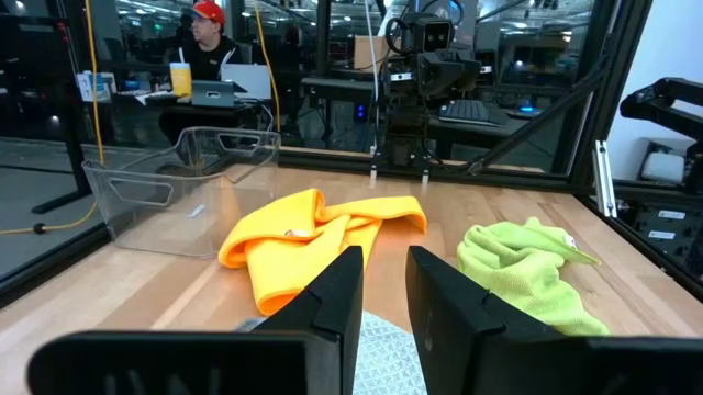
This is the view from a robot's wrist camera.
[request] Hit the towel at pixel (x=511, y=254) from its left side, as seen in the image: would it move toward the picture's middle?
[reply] no
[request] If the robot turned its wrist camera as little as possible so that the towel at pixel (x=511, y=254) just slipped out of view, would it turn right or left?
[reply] left
